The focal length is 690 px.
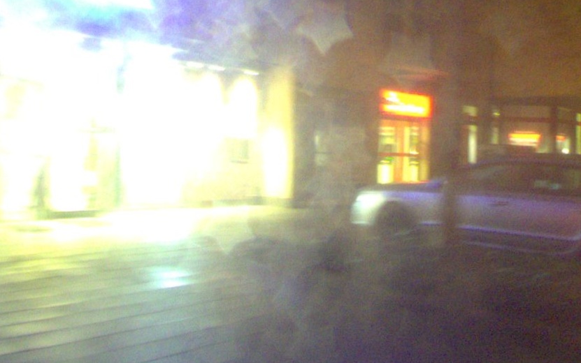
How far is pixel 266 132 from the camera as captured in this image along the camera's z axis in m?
15.8

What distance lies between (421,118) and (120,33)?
14.2m

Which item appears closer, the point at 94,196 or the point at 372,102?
the point at 94,196

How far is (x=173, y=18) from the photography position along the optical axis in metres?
13.5

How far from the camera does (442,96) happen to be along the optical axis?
73.4 ft

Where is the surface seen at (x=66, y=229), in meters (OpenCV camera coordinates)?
(-3.15, 0.67, 9.49)

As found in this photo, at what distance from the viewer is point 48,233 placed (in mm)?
9101

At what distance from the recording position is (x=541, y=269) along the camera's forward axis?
24.4 ft

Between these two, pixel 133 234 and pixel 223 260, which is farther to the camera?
pixel 133 234

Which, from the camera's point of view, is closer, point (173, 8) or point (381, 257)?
point (381, 257)

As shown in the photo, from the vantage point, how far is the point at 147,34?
36.0 feet

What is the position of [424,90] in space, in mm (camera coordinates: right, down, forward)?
(3802, -2573, 21525)

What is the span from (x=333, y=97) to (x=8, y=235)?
379 inches

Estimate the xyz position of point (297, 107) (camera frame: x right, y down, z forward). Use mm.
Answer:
(127, -1559, 15474)

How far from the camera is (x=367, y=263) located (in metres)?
7.94

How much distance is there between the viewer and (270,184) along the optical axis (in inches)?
620

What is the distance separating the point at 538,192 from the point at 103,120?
647cm

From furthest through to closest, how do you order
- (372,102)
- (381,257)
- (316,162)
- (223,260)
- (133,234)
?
(316,162), (372,102), (133,234), (223,260), (381,257)

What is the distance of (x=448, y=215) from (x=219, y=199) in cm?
706

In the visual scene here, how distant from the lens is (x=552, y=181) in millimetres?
9634

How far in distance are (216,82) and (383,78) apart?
22.1 feet

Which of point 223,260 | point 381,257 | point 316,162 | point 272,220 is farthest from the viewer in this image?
point 316,162

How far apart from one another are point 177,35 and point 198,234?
3466mm
